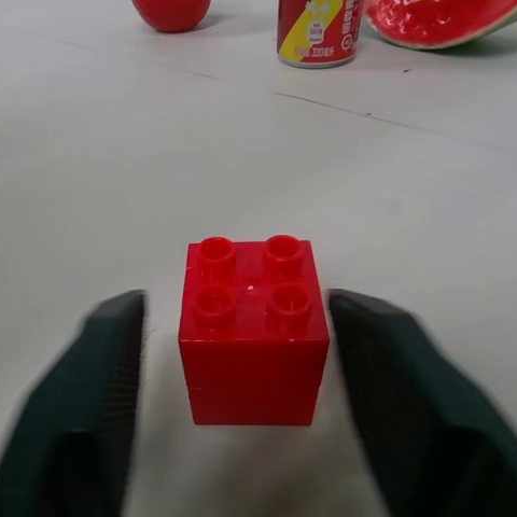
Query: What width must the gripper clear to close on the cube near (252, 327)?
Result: My estimate is 3.1 cm.
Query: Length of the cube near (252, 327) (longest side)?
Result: Around 4.6 cm long.
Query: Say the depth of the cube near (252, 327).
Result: 8.9 cm or so.
